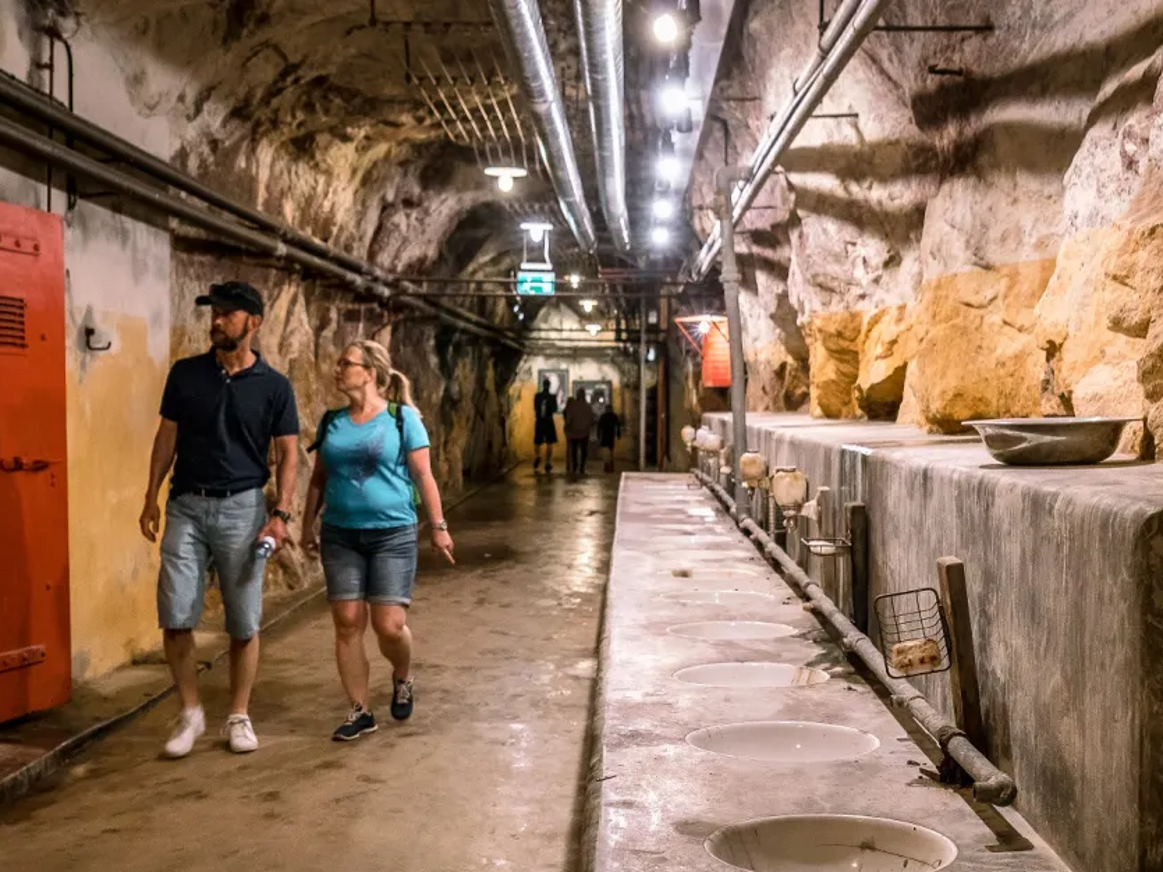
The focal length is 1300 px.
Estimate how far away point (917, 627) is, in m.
4.363
